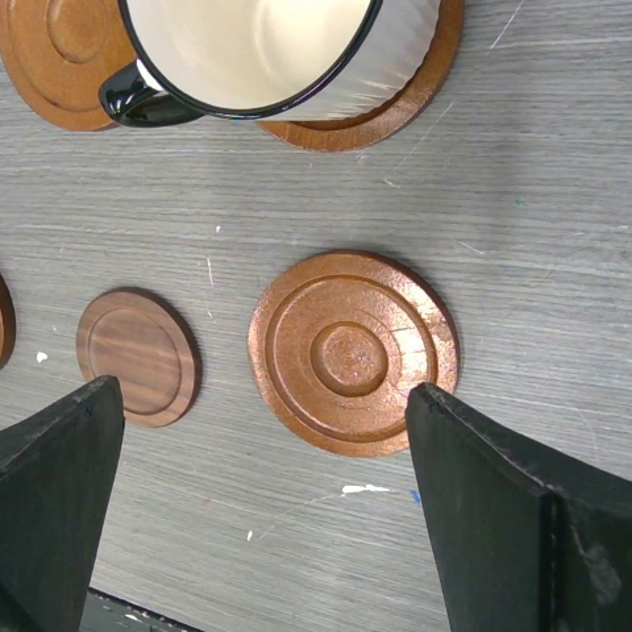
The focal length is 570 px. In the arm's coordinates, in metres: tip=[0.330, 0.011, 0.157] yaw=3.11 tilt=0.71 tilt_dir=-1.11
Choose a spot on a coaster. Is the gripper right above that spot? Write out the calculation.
Coaster: pixel (353, 335)
Where the gripper would land: (379, 291)
Gap right in the picture ≈ -0.013 m
Gap up in the picture ≈ -0.024 m
Picture right, in the arm's axes = (cos(yaw), sin(yaw)) = (cos(3.11), sin(3.11)) = (-1.000, 0.032)
Picture up, in the arm's axes = (-sin(yaw), cos(yaw)) = (-0.032, -1.000)
Move = gap right * picture right + gap up * picture up = -0.013 * (-1.000, 0.032) + (-0.024) * (-0.032, -1.000) = (0.014, 0.024) m
Target = tip + move = (0.330, 0.011) + (0.014, 0.024) = (0.344, 0.035) m
Distance to move = sqrt(0.014^2 + 0.024^2) = 0.028 m
Lined up (within 0.02 m)? 0.028 >= 0.02, so no
